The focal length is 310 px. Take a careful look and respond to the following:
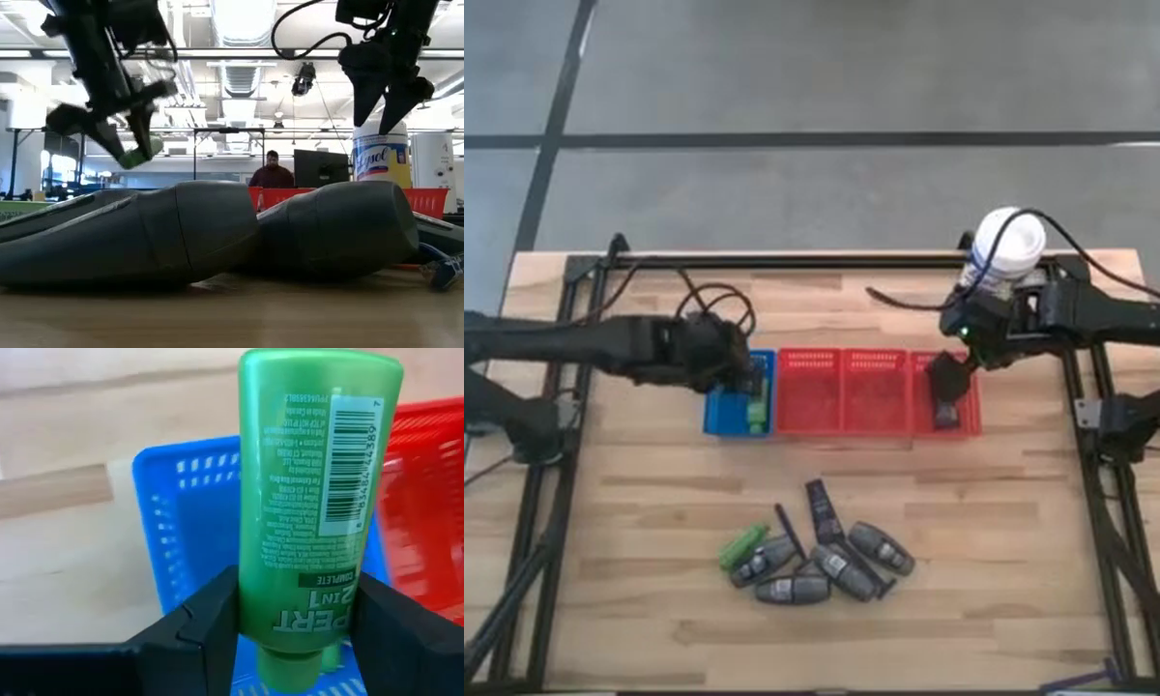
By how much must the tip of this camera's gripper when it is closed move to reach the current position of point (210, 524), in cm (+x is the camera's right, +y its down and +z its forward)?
(-3.4, -1.9, 9.3)

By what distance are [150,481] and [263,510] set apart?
0.097 metres

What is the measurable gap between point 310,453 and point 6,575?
196 mm

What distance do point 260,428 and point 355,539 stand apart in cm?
3.4

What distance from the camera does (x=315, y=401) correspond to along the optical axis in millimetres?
60

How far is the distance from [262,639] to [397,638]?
0.111ft

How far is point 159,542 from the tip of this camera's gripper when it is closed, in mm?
69

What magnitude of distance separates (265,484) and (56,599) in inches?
6.84

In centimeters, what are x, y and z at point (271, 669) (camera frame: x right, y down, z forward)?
(1.1, 4.2, 8.8)

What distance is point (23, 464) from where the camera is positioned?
0.636ft

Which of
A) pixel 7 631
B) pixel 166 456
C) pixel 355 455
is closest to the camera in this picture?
pixel 355 455

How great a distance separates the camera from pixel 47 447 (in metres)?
0.196

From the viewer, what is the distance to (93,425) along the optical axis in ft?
0.661

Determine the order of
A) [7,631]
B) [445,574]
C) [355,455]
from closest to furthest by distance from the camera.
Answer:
[355,455], [7,631], [445,574]

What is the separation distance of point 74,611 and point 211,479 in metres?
0.112

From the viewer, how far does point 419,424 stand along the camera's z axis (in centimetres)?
20.1

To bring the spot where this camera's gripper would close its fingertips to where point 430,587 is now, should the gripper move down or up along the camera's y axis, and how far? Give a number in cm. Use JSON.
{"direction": "down", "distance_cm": 3.2}

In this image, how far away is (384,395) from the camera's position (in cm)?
6.1

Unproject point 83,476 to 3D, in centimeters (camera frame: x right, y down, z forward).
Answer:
(-8.9, -2.7, 19.9)

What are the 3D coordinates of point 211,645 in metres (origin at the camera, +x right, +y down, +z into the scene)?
(-0.004, 0.026, 0.065)

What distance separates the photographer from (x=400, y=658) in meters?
0.064

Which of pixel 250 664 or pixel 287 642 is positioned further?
pixel 250 664

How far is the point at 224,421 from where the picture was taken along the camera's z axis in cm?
21.6

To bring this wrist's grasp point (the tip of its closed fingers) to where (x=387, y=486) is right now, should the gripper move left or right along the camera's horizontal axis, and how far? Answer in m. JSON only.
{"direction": "right", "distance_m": 0.100}

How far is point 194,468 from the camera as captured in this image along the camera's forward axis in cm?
17.0

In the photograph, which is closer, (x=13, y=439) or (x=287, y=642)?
(x=287, y=642)

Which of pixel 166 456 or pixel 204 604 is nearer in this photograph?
pixel 204 604
